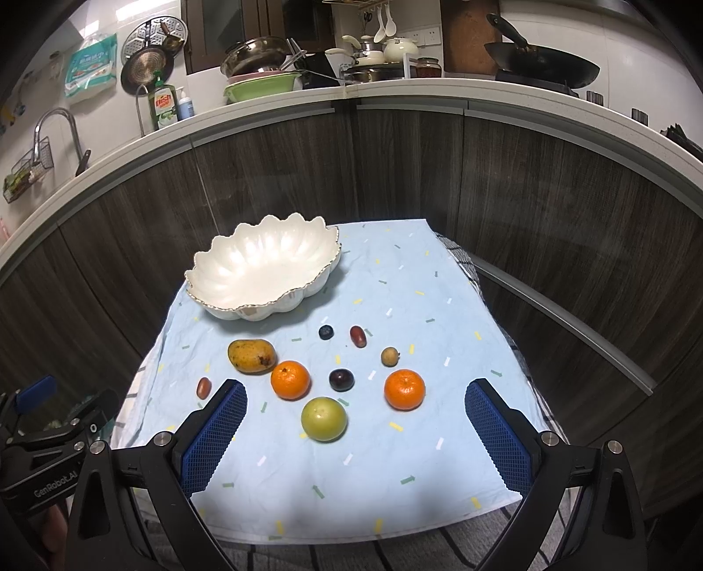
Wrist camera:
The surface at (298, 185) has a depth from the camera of 68.8 centimetres.
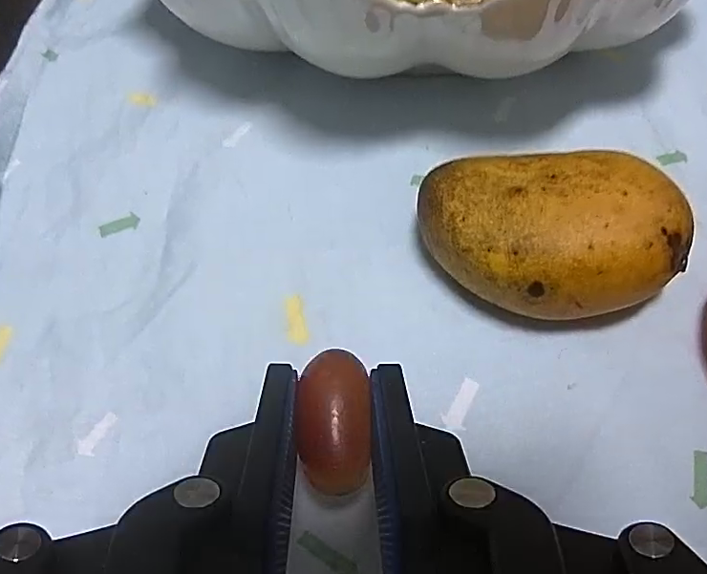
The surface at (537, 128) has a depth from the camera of 19.3 centimetres.
